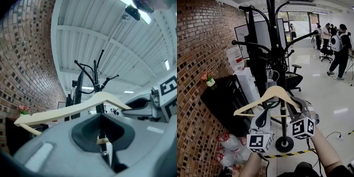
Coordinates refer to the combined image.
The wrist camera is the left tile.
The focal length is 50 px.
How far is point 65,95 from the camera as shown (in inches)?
118.82

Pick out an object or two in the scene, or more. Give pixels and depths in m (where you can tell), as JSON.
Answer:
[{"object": "rack", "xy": [96, 76], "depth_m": 0.388}, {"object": "hanger", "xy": [72, 110]}]

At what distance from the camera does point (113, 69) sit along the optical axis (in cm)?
189.7

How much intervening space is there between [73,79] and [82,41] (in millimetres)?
1663

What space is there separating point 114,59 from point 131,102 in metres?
1.869

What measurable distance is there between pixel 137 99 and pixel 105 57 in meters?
1.787

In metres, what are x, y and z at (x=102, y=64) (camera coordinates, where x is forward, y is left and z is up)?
(1.769, -0.481, 0.880)

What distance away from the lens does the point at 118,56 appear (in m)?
1.398

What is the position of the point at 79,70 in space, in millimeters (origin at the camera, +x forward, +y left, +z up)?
(2051, 352, 724)

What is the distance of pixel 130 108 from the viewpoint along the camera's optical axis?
12.4cm

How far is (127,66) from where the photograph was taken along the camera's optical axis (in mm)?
1678

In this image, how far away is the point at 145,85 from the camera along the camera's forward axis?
249.8 cm

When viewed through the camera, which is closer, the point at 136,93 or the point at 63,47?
the point at 63,47

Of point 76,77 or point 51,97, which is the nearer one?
point 51,97

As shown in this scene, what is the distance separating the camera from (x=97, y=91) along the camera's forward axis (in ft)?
1.045

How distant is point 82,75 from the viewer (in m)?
0.478

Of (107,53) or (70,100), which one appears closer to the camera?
(70,100)

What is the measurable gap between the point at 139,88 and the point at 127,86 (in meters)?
1.362
